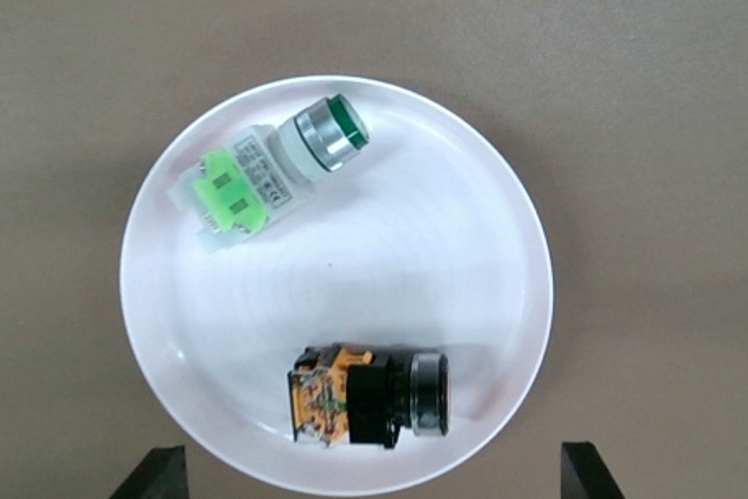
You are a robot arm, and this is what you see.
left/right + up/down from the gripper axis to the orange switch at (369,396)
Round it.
1 cm to the left, 2 cm down.
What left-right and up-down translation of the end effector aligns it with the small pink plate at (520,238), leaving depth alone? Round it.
6 cm to the right, 4 cm up.
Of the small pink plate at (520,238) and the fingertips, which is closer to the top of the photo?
The small pink plate at (520,238).
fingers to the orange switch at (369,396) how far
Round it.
10 cm.
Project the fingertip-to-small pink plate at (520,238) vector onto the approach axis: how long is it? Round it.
11 cm.
